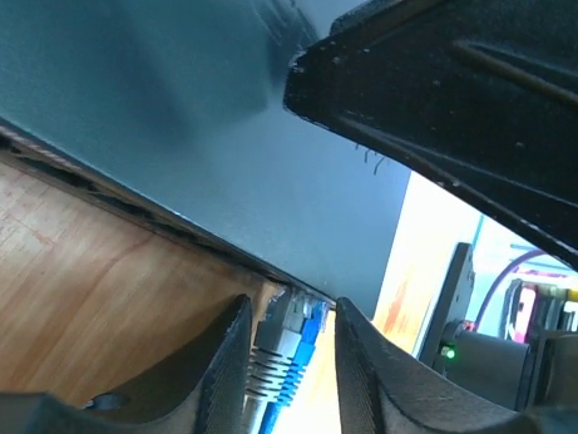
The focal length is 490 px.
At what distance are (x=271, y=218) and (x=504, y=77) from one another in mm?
56

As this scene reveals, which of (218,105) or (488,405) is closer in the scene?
(488,405)

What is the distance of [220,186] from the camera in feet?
0.314

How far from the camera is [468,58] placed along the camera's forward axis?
84 mm

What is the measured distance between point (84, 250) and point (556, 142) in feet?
0.301

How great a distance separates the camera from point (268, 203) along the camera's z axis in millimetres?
111

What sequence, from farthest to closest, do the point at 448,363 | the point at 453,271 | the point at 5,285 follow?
the point at 453,271 → the point at 448,363 → the point at 5,285

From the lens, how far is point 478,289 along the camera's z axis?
473 millimetres

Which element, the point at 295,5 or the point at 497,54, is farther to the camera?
the point at 295,5

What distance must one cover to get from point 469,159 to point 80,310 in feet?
0.276

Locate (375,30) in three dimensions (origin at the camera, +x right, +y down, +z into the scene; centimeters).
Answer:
(1.5, -3.3, 8.9)

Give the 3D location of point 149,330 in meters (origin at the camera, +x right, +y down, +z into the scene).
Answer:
(-0.034, 0.028, 0.119)

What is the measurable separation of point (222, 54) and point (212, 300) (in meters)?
0.072

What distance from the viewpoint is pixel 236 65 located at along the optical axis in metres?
0.096

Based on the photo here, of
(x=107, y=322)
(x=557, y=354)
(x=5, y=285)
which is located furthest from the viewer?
(x=557, y=354)

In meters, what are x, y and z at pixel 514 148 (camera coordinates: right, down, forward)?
(0.041, -0.012, 0.088)

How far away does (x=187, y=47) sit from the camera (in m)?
0.084

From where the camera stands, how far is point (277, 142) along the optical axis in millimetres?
111

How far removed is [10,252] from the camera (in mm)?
87

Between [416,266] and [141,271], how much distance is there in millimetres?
232

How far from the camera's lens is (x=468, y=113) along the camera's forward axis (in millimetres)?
89

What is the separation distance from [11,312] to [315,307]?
3.57 inches

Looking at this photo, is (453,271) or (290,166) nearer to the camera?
(290,166)
